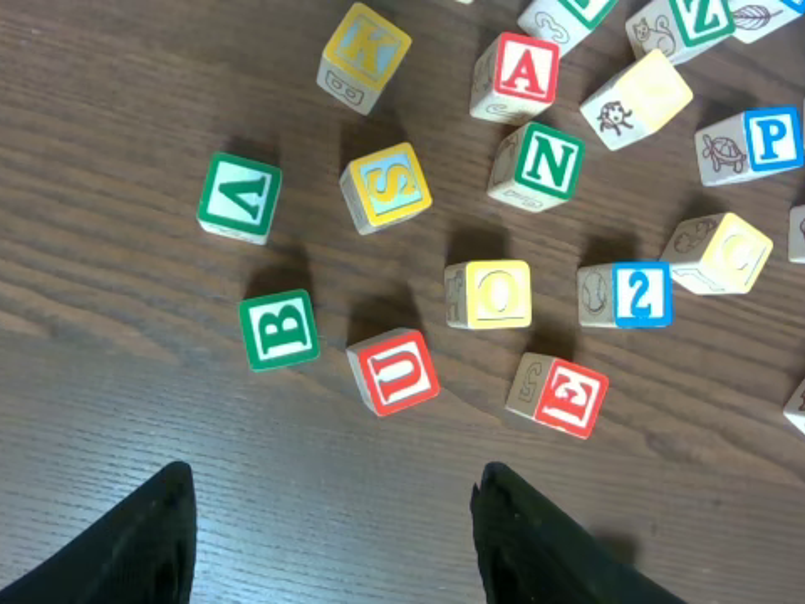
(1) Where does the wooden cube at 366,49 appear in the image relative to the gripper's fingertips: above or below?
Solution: above
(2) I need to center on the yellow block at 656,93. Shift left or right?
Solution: right
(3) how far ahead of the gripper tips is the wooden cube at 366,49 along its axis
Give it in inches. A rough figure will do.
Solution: 7 inches
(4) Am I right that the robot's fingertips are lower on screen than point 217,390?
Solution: yes
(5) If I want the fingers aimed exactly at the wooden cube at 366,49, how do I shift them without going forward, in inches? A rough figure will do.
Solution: right 1 inch, up 3 inches
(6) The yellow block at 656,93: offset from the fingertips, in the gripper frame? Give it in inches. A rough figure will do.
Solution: right 6 inches; up 2 inches; forward 8 inches
